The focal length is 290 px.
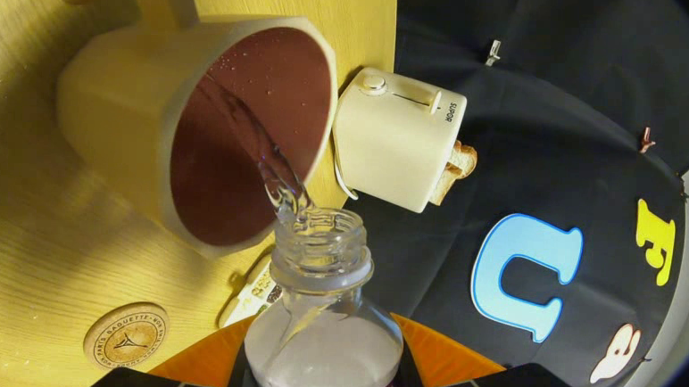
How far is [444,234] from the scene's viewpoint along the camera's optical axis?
611 millimetres

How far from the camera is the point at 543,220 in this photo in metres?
0.61

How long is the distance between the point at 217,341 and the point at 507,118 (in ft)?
3.21

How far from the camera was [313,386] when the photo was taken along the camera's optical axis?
0.267 feet

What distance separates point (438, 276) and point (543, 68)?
82.2 cm

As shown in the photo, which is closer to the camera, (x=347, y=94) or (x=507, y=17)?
(x=347, y=94)

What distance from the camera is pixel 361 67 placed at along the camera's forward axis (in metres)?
0.41

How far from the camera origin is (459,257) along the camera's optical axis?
587 mm

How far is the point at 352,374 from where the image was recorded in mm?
85

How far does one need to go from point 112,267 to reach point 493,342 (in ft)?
2.22

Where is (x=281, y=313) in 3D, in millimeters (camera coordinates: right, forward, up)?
(-24, 101, -53)

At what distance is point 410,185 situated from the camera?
0.40 meters

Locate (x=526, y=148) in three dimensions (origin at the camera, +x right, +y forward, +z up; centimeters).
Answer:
(52.3, 71.6, 14.9)

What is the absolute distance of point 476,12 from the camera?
659 mm

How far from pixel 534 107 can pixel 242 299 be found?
3.323 ft

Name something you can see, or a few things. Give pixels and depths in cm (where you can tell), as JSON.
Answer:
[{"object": "pale wooden table", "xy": [1, 220]}, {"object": "small cream toaster", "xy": [397, 140], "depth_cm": 33.3}, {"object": "thin clear stream", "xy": [264, 149]}, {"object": "cream cup", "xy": [135, 121]}, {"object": "clear plastic bottle", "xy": [322, 335]}, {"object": "round wooden coaster", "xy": [126, 335], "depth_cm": 15.5}]

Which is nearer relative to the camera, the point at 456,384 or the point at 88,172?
the point at 456,384

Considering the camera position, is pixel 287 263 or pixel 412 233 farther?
pixel 412 233
